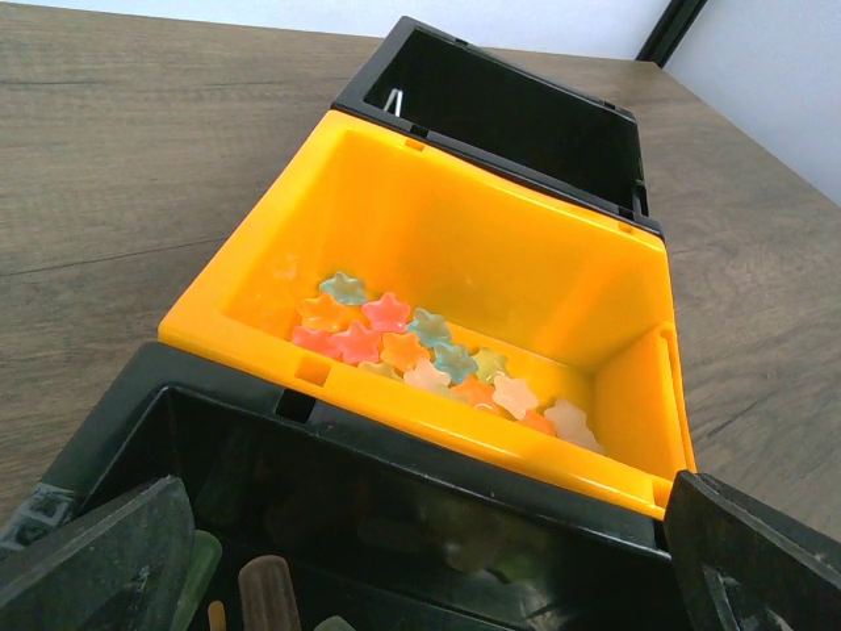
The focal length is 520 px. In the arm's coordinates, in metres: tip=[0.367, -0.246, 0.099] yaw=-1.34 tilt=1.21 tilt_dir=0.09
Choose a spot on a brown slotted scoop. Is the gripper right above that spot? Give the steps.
Brown slotted scoop: pixel (267, 594)
Spot straight below the gripper: (338, 616)
Offset right in the image ~ -0.022 m
Offset up in the image ~ 0.003 m
Image right, in the arm's axes = (cos(yaw), sin(yaw)) = (cos(-1.34), sin(-1.34)) = (0.229, -0.973)
Image up, in the arm's axes = (-sin(yaw), cos(yaw)) = (0.973, 0.229)
Move = offset right * image right + offset up * image up = -0.022 * (0.229, -0.973) + 0.003 * (0.973, 0.229) = (-0.002, 0.022) m
New position = tip + move = (0.367, -0.246) + (-0.002, 0.022) = (0.365, -0.224) m
Distance to move = sqrt((-0.002)**2 + 0.022**2) = 0.022 m
Lined up (within 0.02 m)? 0.022 >= 0.02, so no
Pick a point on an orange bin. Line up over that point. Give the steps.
Orange bin: pixel (547, 281)
Spot straight below the gripper: (338, 616)
Offset right in the image ~ 0.071 m
Offset up in the image ~ 0.126 m
Image right, in the arm's axes = (cos(yaw), sin(yaw)) = (cos(-1.34), sin(-1.34)) = (0.229, -0.973)
Image up, in the arm's axes = (-sin(yaw), cos(yaw)) = (0.973, 0.229)
Move = offset right * image right + offset up * image up = 0.071 * (0.229, -0.973) + 0.126 * (0.973, 0.229) = (0.139, -0.040) m
New position = tip + move = (0.367, -0.246) + (0.139, -0.040) = (0.506, -0.286) m
Distance to move = sqrt(0.139**2 + (-0.040)**2) = 0.145 m
Lined up before the move (within 0.02 m)? 0.145 >= 0.02, so no
